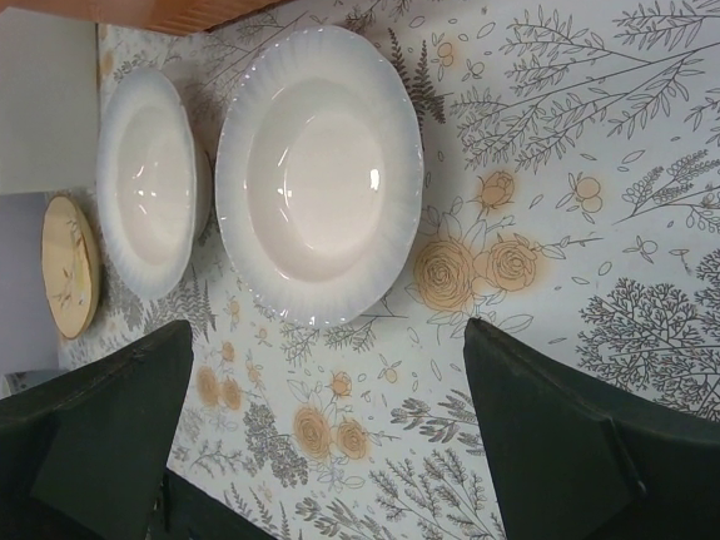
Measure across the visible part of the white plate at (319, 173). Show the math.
Real size: about 17.5 cm
Opposite edges: (319, 28), (319, 325)
Size in the image = 325 - 28 = 297 px
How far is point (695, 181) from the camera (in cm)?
19.6
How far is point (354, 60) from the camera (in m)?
0.269
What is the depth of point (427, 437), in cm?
29.9
